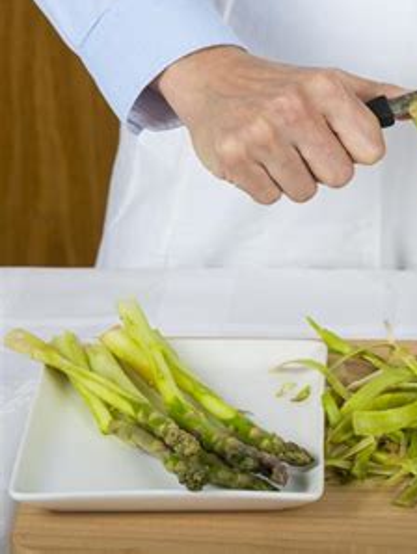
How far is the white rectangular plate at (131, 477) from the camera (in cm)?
185.0
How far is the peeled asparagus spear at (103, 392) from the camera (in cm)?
187.2
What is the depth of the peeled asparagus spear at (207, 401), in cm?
190.8
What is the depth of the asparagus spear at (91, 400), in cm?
188.8
